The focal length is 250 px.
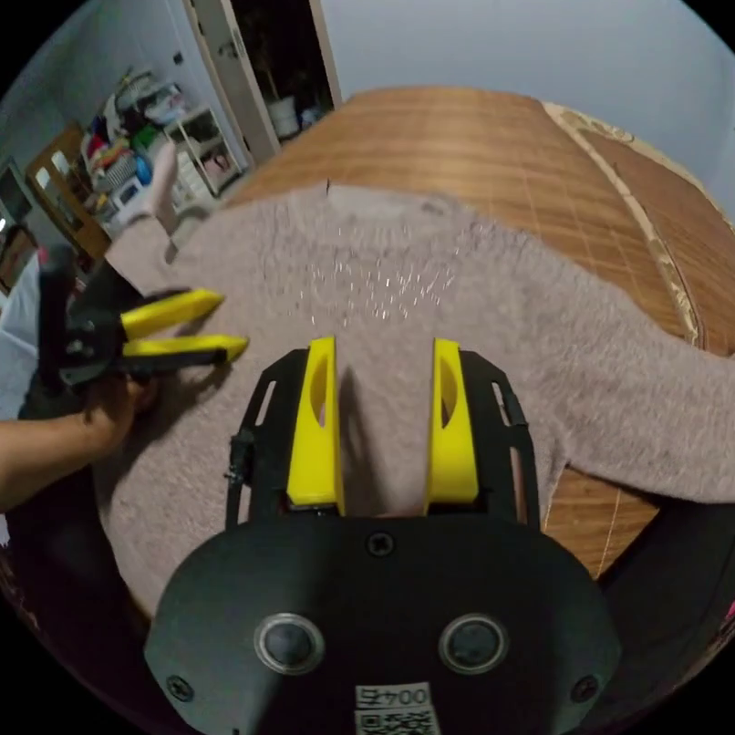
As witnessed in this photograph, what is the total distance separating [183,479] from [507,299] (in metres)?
0.370

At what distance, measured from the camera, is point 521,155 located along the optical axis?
0.334 meters

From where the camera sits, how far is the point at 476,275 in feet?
0.763

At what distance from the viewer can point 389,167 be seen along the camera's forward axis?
1.176ft

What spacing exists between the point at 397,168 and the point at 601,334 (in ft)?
1.303

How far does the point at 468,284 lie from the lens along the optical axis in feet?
0.761

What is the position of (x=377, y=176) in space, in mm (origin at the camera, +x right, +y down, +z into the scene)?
(12, -314, 350)

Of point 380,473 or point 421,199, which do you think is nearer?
point 380,473

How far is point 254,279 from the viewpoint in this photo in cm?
28.9

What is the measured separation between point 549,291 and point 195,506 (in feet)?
1.346

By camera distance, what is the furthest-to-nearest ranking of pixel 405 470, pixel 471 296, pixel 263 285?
pixel 263 285 > pixel 471 296 > pixel 405 470

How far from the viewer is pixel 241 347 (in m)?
0.248

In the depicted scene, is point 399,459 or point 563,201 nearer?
point 399,459

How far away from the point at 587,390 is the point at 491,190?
312 mm

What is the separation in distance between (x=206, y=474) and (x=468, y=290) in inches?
12.31

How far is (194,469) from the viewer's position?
21.3 centimetres

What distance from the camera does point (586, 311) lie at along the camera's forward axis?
190 mm

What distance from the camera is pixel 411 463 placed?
184mm

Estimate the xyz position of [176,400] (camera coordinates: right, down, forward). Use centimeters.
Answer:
(-22.1, 4.1, 24.7)

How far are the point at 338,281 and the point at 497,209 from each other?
23.8 cm

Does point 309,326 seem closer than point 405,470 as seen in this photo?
No

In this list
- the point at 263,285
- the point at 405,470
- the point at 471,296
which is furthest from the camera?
the point at 263,285

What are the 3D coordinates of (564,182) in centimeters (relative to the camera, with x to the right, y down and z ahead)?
(33.6, -31.5, 28.4)
